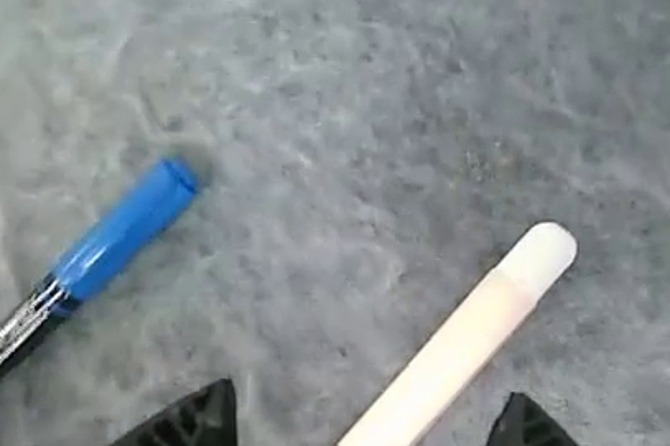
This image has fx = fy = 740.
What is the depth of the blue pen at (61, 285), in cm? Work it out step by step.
Physical size ≈ 1.1 cm
Opposite edges: (50, 273), (80, 304)
Apparent size = √((80 − 50)² + (304 − 273)²) = 43 px
Distance from the camera = focal length × physical size / apparent size = 740 × 1.1 / 43 = 18.9 cm
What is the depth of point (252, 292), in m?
0.183
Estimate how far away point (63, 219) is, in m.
0.195
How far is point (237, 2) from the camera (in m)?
0.184
